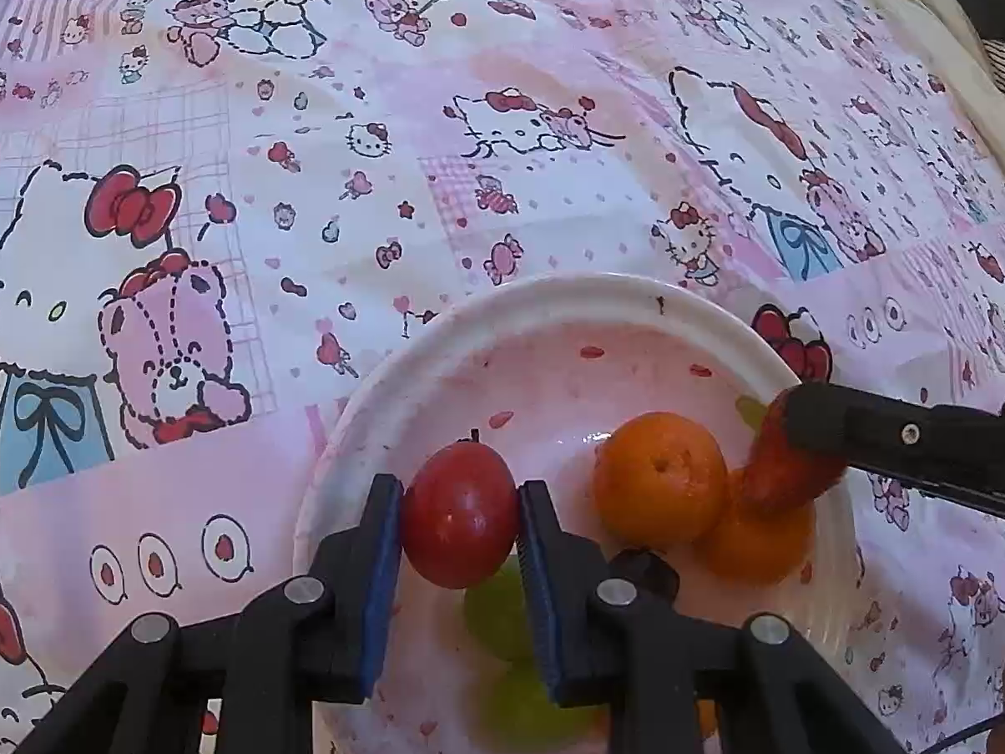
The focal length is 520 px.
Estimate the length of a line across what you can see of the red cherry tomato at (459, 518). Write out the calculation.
Actual size: about 3.4 cm
Opposite edges: (459, 442), (459, 589)
Apparent size = 589 - 442 = 147 px
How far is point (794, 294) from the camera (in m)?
0.18
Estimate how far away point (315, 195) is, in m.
0.17
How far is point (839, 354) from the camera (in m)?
0.18
